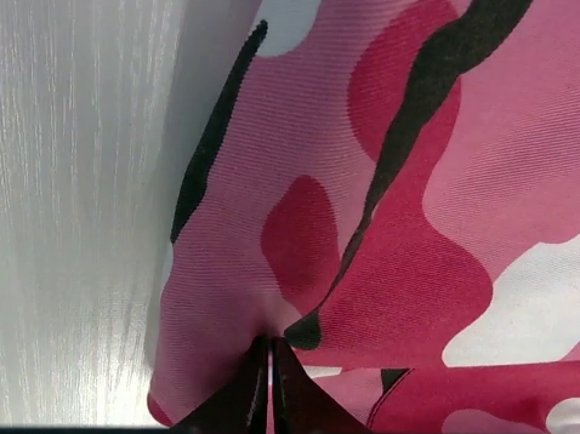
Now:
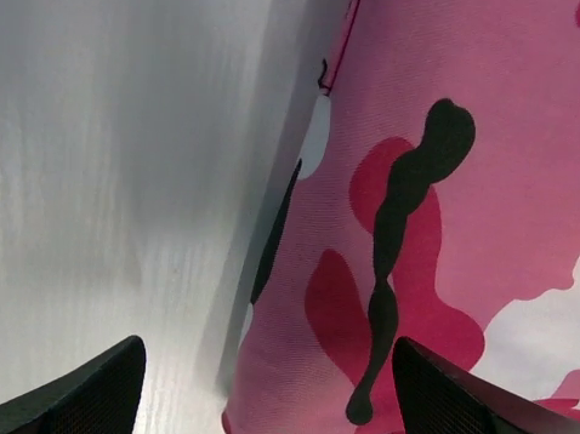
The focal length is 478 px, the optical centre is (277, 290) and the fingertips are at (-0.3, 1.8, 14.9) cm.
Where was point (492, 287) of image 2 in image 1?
[510, 221]
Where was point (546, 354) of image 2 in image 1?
[566, 311]
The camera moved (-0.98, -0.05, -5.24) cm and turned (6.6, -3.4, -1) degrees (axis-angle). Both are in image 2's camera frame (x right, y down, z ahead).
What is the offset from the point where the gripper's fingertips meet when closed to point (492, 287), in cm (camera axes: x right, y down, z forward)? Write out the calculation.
Match in image 1: (510, 221)
Lens distortion: small
With the camera's turn undone = (510, 221) rotated by (-6.6, 3.4, 1) degrees = (544, 280)
Shift in x = 544 - 492 = 52 px
Pixels from centre = 544 - 277 = 267 px
Depth = (focal length · move right - pixels from centre · move ahead) / shift = (478 · (-0.98) - 267 · (-5.24)) / 52 = (-468.44 - (-1399.08)) / 52 = 930.64 / 52 = 17.9 cm
Right of the camera = (x - centre x) · depth / focal length = (492 - 277) · 17.9 / 478 = 8.1 cm
Down from the camera = (y - centre y) · depth / focal length = (287 - 290) · 17.9 / 478 = -0.1 cm
From the fingertips = (right, down, depth) - fingertips = (8.1, -0.1, 17.9) - (-0.3, 1.8, 14.9) = (8.4, -1.9, 3.0) cm
Between the fingers? no
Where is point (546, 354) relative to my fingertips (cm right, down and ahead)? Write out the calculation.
Match in image 1: (566, 311)
Lens distortion: small
With the camera's turn undone = (566, 311) rotated by (-6.6, 3.4, 1) degrees = (609, 374)
Shift in x = 609 - 546 = 63 px
Pixels from centre = 609 - 277 = 332 px
Depth = (focal length · move right - pixels from centre · move ahead) / shift = (478 · (-0.98) - 332 · (-5.24)) / 63 = (-468.44 - (-1739.68)) / 63 = 1271.24 / 63 = 20.2 cm
Right of the camera ≈ 11.5 cm
Down from the camera ≈ 2.8 cm
From the fingertips = (right, down, depth) - fingertips = (11.5, 2.8, 20.2) - (-0.3, 1.8, 14.9) = (11.8, 1.0, 5.3) cm
Between the fingers? no
